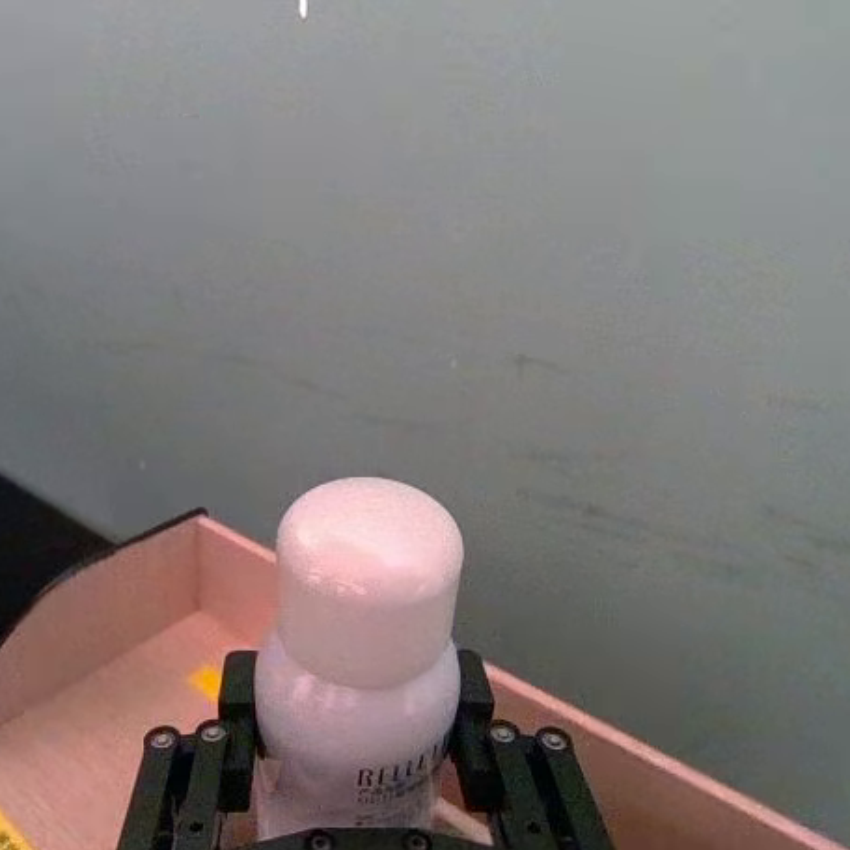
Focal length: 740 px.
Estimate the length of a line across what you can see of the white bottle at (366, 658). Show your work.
Physical size ≈ 3.7 cm
Edge pixels: (260, 657), (455, 660)
Apparent size = √((455 − 260)² + (660 − 657)²) = 195 px
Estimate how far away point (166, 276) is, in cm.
45.1
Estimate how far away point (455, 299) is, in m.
0.33
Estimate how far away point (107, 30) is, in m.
0.42
